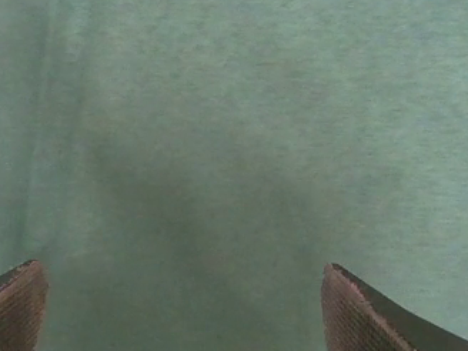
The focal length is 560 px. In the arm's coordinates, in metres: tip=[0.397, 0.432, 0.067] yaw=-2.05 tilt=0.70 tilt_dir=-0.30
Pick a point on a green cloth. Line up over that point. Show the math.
Green cloth: pixel (127, 77)
Where the gripper would land: (207, 236)
Offset right in the picture ≈ -0.027 m
Offset up in the picture ≈ 0.054 m
Picture right, in the arm's axes = (cos(yaw), sin(yaw)) = (cos(-2.05), sin(-2.05)) = (-0.461, -0.887)
Picture up, in the arm's axes = (-sin(yaw), cos(yaw)) = (0.887, -0.461)
Move = offset right × picture right + offset up × picture up = -0.027 × (-0.461, -0.887) + 0.054 × (0.887, -0.461) = (0.060, -0.001) m
Goal = tip + move = (0.397, 0.432) + (0.060, -0.001) = (0.457, 0.431) m
Distance to move = √(0.060² + (-0.001)²) = 0.060 m
Lined up to begin with (within 0.02 m)? 0.060 ≥ 0.02, so no
